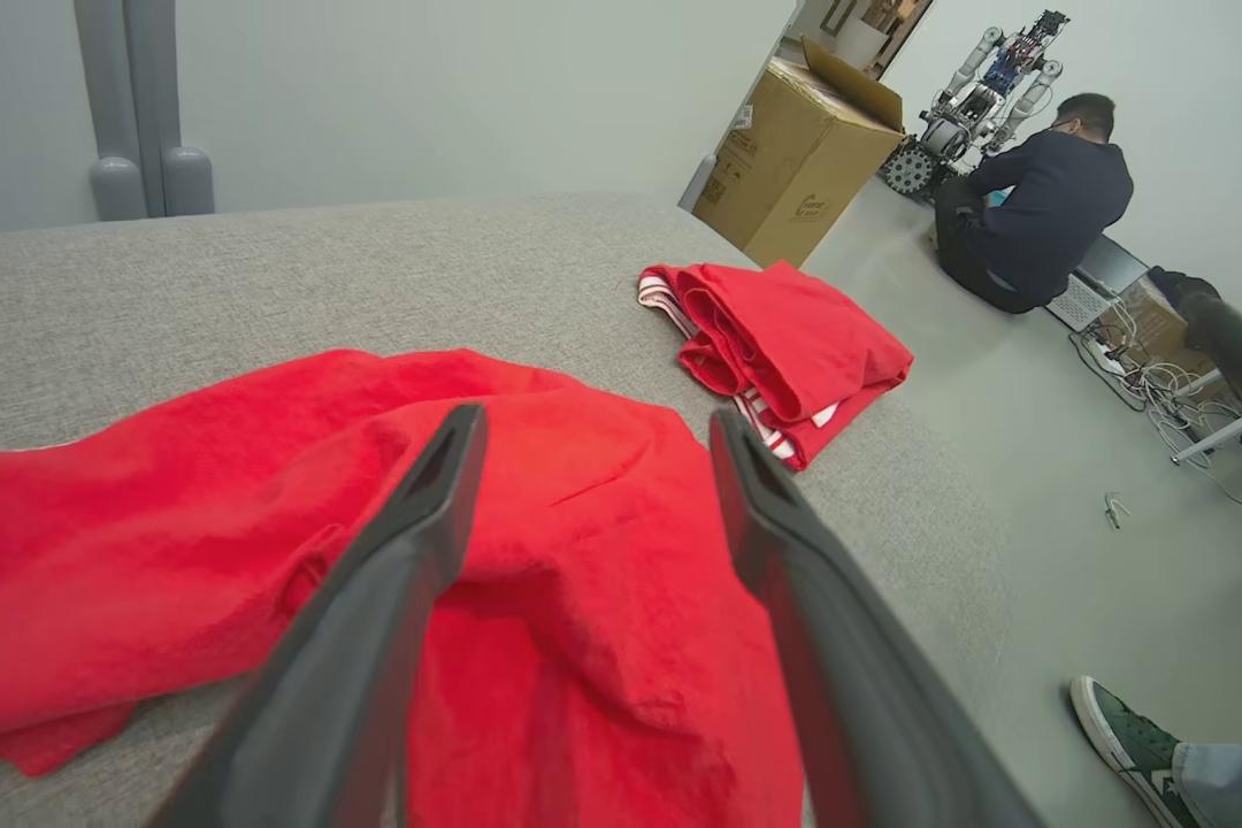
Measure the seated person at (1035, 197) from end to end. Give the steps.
Actual size ≈ 40.4 cm
Endpoints: (1005, 152), (1080, 263)
Size in pixels = sqrt((1080 - 1005)^2 + (263 - 152)^2) = 134 px
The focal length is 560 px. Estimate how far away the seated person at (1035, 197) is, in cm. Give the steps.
Distance = focal length * actual size / size in pixels = 560 * 40.4 / 134 = 168.8 cm
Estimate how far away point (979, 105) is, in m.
2.170
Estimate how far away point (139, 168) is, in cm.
46.5
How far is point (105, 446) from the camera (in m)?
0.154
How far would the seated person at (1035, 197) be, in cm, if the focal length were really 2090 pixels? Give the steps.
Distance = focal length * actual size / size in pixels = 2090 * 40.4 / 134 = 630.1 cm
